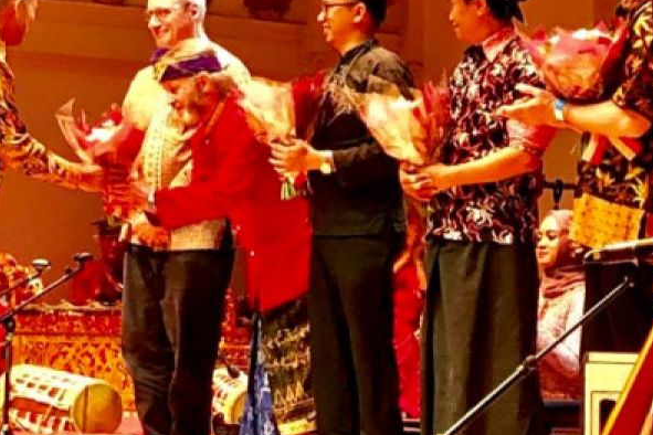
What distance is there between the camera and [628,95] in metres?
4.62

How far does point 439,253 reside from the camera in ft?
18.8

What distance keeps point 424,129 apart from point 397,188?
47 centimetres

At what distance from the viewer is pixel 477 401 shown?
5.58 m

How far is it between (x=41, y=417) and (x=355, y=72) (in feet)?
8.52

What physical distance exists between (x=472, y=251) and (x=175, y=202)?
1356 mm

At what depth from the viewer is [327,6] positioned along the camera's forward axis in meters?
6.35

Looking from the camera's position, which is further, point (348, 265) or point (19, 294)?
point (19, 294)

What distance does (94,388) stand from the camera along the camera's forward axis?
802cm

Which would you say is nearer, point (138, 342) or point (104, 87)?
point (138, 342)

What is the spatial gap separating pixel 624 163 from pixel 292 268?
1945mm

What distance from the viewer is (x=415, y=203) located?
6362 millimetres

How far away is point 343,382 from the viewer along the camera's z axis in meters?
6.17

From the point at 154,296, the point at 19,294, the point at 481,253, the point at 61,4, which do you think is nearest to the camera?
the point at 481,253

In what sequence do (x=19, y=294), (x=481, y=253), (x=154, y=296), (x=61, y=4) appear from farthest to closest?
(x=61, y=4) → (x=19, y=294) → (x=154, y=296) → (x=481, y=253)

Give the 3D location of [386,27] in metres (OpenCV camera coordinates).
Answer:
(0.42, -1.34, 14.67)

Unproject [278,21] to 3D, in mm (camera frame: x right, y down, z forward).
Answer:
(-323, -1337, 14249)

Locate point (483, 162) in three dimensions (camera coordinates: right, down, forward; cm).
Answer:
(42, -15, 557)

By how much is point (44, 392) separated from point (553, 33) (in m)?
3.71

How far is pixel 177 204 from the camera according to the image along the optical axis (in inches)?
262

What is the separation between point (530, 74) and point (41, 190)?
9.39 metres

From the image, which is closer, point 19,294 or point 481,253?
point 481,253

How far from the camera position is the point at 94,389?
26.3ft
